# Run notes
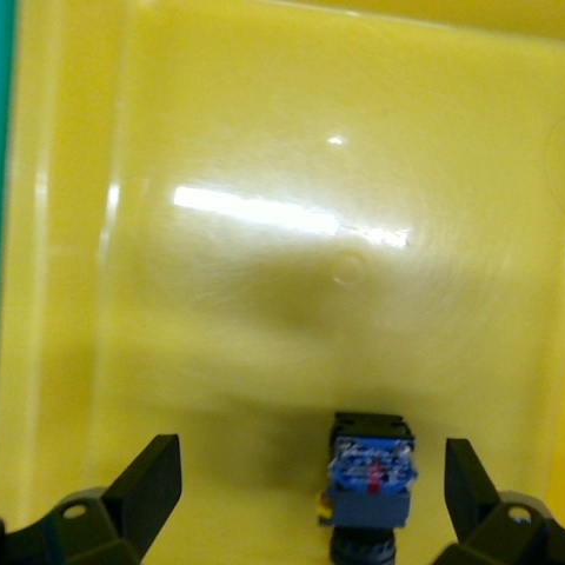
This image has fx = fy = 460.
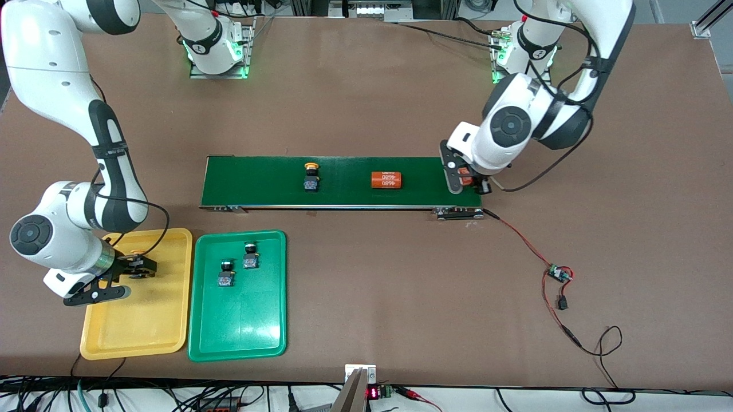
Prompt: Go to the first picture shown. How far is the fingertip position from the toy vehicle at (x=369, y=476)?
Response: 3.4 centimeters

